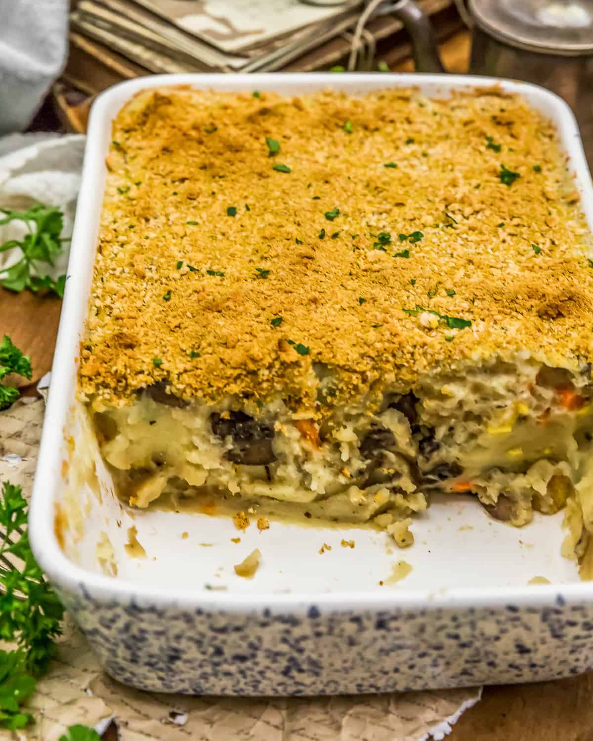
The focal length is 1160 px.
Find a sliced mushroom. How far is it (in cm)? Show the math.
Position in the image: (244, 438)
Edges: (212, 413), (274, 460)
Span in pixels = √((274 - 212)² + (460 - 413)²) = 78 px
Real span ≈ 3.0 cm
Depth = focal length · real span / span in pixels = 1160 · 3.0 / 78 = 44.6 cm
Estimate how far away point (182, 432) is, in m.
0.449
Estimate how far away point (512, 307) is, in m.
0.446
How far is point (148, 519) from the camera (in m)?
0.462
